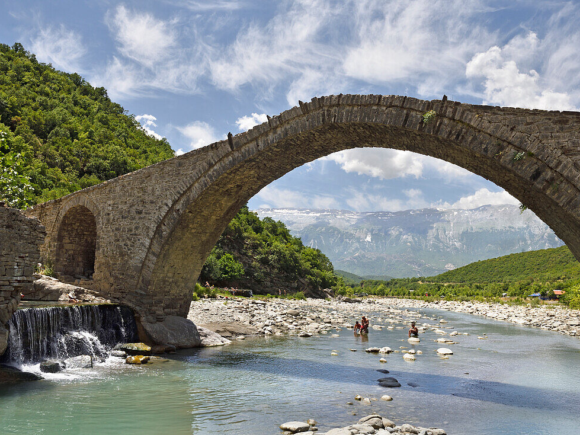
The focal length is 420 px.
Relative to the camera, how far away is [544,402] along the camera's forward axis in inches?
291

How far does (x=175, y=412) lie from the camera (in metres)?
6.24

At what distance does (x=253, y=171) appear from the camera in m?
10.8

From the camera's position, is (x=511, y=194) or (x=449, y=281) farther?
(x=449, y=281)

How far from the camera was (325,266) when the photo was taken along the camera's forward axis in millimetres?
50021

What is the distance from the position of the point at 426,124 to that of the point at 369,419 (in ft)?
16.1

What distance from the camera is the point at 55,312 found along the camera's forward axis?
9210 mm

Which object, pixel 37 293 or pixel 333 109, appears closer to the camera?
pixel 333 109

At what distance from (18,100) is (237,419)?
99.9ft

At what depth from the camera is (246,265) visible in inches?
1324

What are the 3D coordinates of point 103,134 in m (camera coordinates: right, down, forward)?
(-14.23, -6.30, 32.49)

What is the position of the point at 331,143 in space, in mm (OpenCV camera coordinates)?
(969, -1723, 9897)

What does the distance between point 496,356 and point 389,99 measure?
8.40 metres

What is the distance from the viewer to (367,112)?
8.30 metres

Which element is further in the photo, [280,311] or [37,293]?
[280,311]

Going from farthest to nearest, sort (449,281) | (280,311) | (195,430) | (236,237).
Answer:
(449,281) > (236,237) > (280,311) > (195,430)

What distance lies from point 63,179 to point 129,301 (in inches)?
686

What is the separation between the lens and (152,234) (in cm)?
1141

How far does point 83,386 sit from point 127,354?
2574mm

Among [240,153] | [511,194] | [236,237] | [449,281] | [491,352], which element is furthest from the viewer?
[449,281]

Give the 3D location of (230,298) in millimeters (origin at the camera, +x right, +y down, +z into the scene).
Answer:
(-3223, 4355, 22879)

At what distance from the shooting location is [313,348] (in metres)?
12.3

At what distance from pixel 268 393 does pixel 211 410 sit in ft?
4.37
